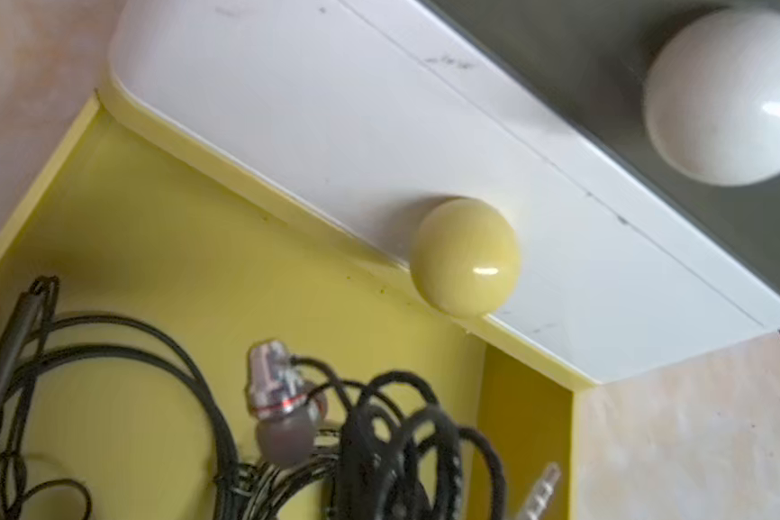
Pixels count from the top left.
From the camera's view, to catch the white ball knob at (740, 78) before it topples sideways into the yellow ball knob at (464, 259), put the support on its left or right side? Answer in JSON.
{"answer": "left"}
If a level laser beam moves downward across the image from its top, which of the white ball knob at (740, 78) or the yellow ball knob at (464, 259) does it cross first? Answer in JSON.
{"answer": "the white ball knob"}
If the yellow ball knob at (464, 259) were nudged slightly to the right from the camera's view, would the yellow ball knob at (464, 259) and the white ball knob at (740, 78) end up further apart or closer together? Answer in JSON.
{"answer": "closer together"}
